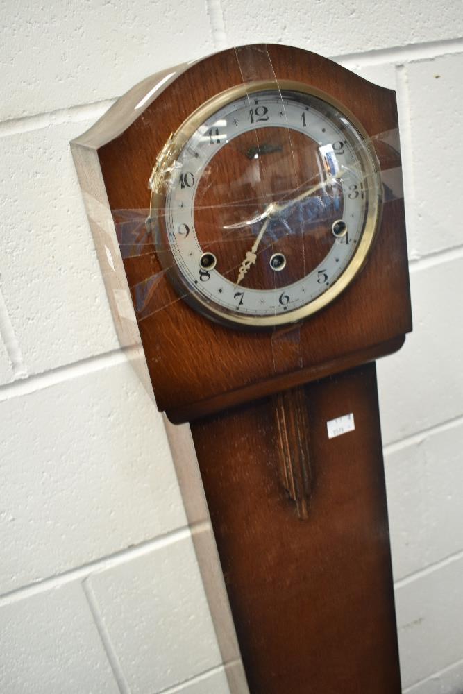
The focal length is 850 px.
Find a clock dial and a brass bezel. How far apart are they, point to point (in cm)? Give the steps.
Clock dial: at (266, 204), depth ~ 76.7 cm
Brass bezel: at (368, 225), depth ~ 81.1 cm
Difference across the image ~ 10.1 cm
Depth difference = 81.1 - 76.7 = 4.4 cm
Total distance = sqrt(difference across the image**2 + depth difference**2) = sqrt(10.1**2 + 4.4**2) = 11.0 cm
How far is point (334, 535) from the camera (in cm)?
93.7
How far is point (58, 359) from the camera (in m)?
0.98
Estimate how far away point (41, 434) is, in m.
1.00
